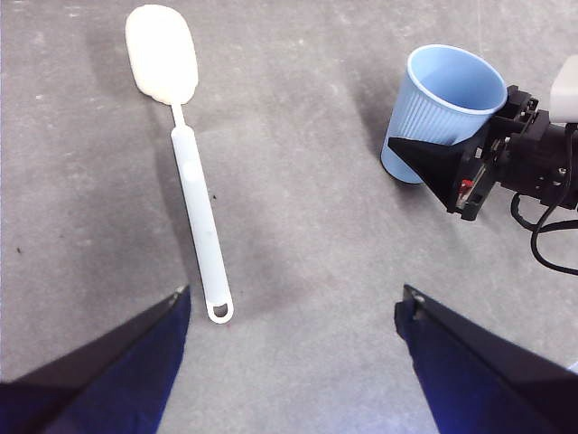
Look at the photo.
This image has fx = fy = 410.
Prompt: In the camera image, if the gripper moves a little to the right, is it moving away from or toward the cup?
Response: toward

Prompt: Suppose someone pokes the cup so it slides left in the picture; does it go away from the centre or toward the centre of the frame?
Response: toward the centre

